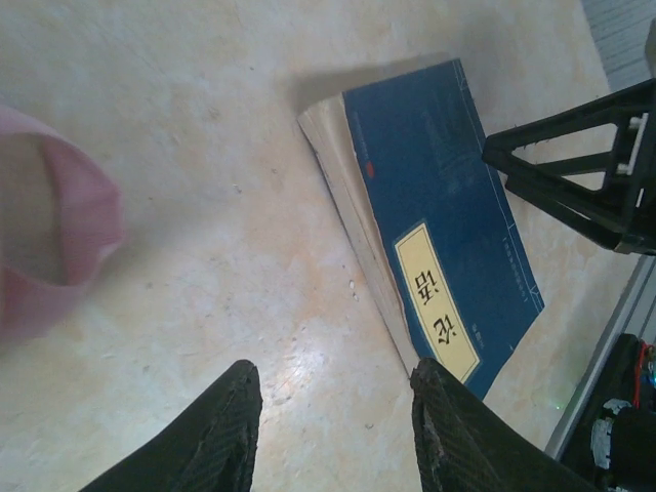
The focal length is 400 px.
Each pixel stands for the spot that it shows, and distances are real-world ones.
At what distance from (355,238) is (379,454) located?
0.113m

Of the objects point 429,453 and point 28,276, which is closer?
point 429,453

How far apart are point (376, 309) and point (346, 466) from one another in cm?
7.9

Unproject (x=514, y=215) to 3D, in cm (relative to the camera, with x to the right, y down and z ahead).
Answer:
(13.8, -2.2, 29.2)

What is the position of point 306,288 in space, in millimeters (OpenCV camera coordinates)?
(-9, 20, 190)

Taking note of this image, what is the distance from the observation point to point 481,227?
9.90 inches

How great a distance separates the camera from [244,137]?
17.7 cm

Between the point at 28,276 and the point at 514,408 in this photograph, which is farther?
the point at 514,408

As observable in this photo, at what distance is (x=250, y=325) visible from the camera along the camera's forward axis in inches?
6.81

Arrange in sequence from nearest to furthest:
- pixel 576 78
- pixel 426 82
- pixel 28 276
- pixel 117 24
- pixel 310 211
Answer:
1. pixel 28 276
2. pixel 117 24
3. pixel 310 211
4. pixel 426 82
5. pixel 576 78

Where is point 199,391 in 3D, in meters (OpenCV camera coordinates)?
(-0.050, 0.058, 0.159)

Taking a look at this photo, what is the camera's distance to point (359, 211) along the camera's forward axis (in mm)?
194

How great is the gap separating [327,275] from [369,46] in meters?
0.130

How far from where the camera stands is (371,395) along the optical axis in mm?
207

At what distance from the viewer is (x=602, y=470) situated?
30.6cm

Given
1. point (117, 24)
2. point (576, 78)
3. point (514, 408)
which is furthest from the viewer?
point (576, 78)

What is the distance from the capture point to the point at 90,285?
0.140 meters

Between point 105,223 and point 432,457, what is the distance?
0.114m

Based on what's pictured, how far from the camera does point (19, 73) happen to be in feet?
0.436

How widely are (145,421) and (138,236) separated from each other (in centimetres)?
6.8

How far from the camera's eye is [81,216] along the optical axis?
0.128 m

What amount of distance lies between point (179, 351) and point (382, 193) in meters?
0.119

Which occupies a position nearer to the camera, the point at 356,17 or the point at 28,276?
the point at 28,276
